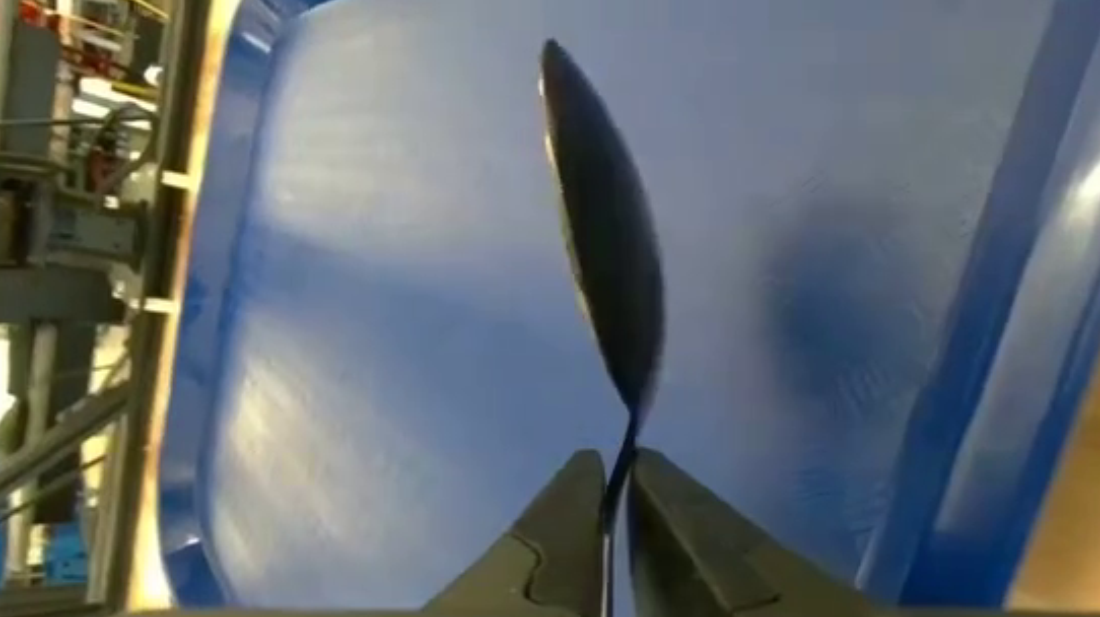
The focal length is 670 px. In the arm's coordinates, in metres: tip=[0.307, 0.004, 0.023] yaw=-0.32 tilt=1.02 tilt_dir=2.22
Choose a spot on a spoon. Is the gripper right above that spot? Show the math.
Spoon: at (601, 303)
Where the gripper would land: (713, 483)
Error right in the image ≈ 0.018 m, ignoring height (the point only appears left of the landing spot because of the viewpoint)
Error up in the image ≈ 0.024 m
Image right, in the arm's axes = (cos(yaw), sin(yaw)) = (cos(-0.32), sin(-0.32)) = (0.949, -0.315)
Image up, in the arm's axes = (-sin(yaw), cos(yaw)) = (0.315, 0.949)
Move = error right × image right + error up × image up = 0.018 × (0.949, -0.315) + 0.024 × (0.315, 0.949) = (0.025, 0.017) m
Target = tip + move = (0.307, 0.004) + (0.025, 0.017) = (0.332, 0.021) m
Length of the move = √(0.025² + 0.017²) = 0.030 m
Lined up (within 0.02 m)? 0.030 ≥ 0.02, so no
